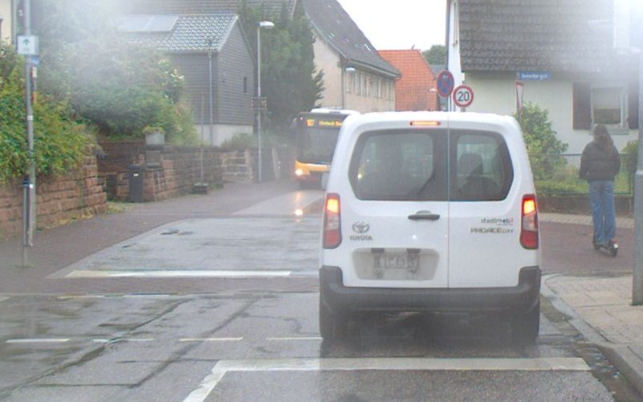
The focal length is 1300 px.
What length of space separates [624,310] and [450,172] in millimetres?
3065

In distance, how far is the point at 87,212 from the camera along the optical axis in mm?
26169

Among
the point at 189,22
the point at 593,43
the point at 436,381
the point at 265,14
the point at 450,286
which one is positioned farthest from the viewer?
the point at 265,14

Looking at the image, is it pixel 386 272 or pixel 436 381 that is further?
pixel 386 272

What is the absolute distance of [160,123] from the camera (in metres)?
39.5

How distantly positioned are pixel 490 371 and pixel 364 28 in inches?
107

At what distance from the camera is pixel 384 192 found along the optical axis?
32.8ft

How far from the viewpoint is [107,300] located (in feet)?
45.2

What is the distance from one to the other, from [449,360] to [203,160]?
110 feet

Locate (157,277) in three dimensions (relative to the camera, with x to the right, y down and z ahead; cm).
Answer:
(-197, 88, 1616)

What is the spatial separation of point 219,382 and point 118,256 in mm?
9915

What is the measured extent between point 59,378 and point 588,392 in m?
3.53

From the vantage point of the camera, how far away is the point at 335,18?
389 inches

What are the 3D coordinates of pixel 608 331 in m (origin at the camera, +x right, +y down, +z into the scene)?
(2.30, 1.00, 10.26)

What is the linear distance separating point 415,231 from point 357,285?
59 centimetres

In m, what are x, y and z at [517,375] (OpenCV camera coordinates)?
(1.35, 1.16, 8.94)

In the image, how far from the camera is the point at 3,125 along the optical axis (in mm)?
21207

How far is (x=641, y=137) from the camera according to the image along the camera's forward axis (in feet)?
118

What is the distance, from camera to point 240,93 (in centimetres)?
5754

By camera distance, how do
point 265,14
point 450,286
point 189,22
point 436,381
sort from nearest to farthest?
point 436,381 < point 450,286 < point 189,22 < point 265,14

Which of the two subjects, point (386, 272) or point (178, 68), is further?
point (178, 68)

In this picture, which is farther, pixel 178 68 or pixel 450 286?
pixel 178 68

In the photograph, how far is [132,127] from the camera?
39.1 m
